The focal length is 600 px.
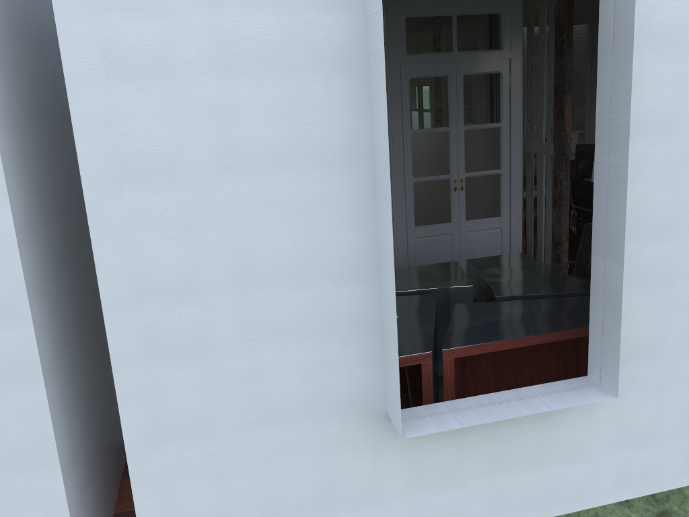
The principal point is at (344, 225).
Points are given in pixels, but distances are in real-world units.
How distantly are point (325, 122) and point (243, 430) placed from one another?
1251 mm

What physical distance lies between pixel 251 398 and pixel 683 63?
2.24 metres

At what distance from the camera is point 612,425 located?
2.78 m

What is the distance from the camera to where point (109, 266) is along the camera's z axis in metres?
2.12

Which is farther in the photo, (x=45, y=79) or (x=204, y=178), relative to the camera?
(x=45, y=79)

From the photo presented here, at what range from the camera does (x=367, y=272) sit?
7.70 ft

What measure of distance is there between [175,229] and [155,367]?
536 millimetres

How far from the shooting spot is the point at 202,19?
202 centimetres

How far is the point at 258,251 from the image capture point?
2.23 meters

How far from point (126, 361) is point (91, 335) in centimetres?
87

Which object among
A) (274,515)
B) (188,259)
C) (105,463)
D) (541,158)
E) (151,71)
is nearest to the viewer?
(151,71)

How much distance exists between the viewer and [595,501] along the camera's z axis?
2852mm

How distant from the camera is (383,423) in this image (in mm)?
2505

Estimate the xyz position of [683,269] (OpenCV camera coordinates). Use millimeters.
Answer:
(1527, 200, 2686)

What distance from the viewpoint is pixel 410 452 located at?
8.41 ft

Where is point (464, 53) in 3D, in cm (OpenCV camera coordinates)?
(105, -150, 523)

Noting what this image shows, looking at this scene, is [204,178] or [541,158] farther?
[541,158]

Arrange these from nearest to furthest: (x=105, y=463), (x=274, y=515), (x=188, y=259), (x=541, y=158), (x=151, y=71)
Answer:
(x=151, y=71)
(x=188, y=259)
(x=274, y=515)
(x=105, y=463)
(x=541, y=158)

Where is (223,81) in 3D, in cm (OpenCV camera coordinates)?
(-42, -50, 208)

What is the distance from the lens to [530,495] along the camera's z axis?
2.76 metres

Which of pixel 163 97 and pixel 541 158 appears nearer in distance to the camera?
pixel 163 97

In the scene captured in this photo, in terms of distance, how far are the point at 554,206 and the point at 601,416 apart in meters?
3.11

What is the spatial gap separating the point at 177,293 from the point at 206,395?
0.43m
